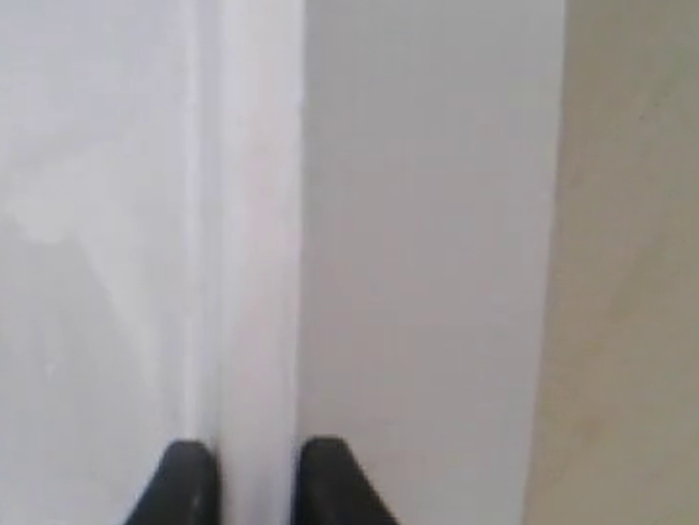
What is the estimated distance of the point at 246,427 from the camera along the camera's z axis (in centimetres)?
10.9

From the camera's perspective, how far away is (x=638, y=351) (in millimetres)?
245

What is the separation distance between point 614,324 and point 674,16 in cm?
7.7

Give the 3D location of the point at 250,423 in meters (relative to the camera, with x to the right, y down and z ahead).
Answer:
(-0.011, 0.018, 0.109)

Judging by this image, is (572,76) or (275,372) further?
(572,76)

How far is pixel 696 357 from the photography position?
231 mm

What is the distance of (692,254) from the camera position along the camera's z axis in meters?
0.234

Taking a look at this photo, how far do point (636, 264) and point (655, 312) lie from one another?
1.3cm

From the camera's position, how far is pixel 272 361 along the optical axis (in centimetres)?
10.8

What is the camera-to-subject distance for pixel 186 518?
9.4 cm

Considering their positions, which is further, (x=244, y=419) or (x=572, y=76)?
(x=572, y=76)

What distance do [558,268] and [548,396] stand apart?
0.035 metres

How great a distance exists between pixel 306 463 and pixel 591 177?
17.4cm

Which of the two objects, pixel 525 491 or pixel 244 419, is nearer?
pixel 244 419

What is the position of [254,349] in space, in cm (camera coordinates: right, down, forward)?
(-1.1, 1.0, 10.8)

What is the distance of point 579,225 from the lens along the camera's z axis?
0.264 meters

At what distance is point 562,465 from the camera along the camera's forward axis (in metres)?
0.263

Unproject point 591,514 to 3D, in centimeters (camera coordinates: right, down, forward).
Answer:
(6.1, 6.4, 25.4)

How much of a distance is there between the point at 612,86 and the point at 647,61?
0.040 feet

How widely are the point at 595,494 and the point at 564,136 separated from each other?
0.314ft

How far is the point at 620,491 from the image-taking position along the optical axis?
24.6 cm
